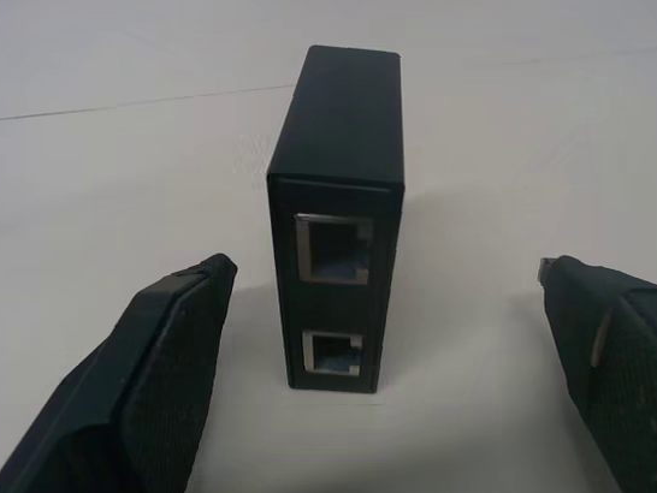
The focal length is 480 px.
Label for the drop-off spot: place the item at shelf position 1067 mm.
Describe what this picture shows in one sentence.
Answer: A black box with two metal-rimmed square ports stands on a white surface between two dark gripper fingers.
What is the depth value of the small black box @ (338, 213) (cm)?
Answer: About 6.9cm.
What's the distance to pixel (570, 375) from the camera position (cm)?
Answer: About 8.1cm.
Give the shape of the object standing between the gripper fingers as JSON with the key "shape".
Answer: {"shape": "rectangular box"}
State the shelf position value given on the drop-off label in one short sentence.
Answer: The shelf position is 1067 mm.
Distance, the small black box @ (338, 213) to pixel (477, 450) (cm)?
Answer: About 5.4cm.
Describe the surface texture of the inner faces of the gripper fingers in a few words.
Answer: Fine ridged or woven-looking texture
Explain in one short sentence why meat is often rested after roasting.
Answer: Resting lets the juices redistribute so the meat stays moist when it is cut.
